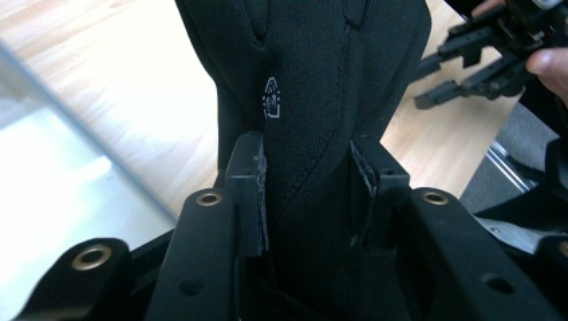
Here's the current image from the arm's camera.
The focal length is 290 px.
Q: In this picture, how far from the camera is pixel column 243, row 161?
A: About 0.086 metres.
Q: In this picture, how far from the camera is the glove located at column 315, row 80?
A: About 0.092 metres.
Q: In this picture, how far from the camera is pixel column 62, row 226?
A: About 0.235 metres.
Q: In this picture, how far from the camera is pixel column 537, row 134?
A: About 1.363 metres.
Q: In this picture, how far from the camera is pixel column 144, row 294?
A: About 0.064 metres.
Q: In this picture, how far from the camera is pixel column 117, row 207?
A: About 0.249 metres.
